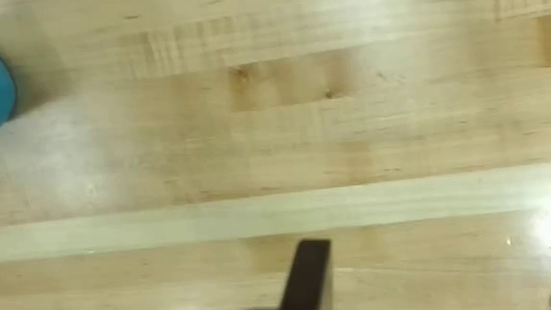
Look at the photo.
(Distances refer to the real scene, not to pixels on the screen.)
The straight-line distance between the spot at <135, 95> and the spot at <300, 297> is 30.8 centimetres.
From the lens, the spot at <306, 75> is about 38.3 centimetres away.
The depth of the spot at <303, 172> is 40.7 centimetres.
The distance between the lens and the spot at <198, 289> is 46.3 centimetres.
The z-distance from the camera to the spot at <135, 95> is 42.0 centimetres.
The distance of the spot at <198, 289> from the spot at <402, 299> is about 13.2 centimetres.
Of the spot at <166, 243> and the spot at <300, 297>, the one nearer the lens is the spot at <300, 297>.
